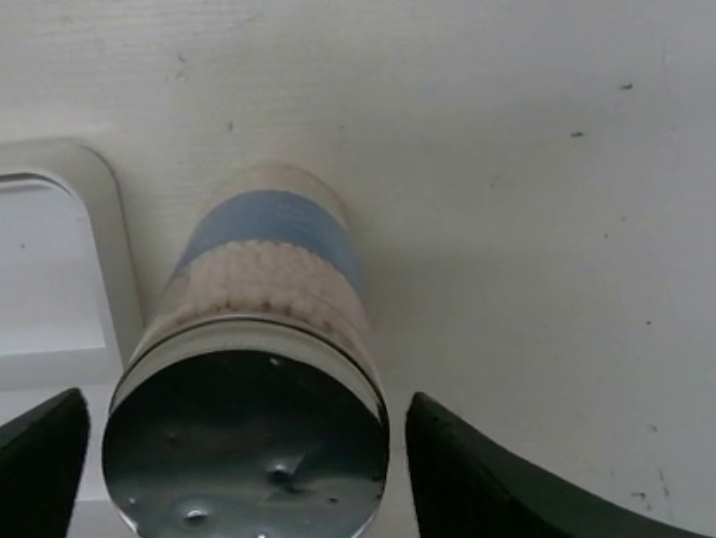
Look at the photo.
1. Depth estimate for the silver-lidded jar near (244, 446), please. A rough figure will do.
Approx. 5 in.
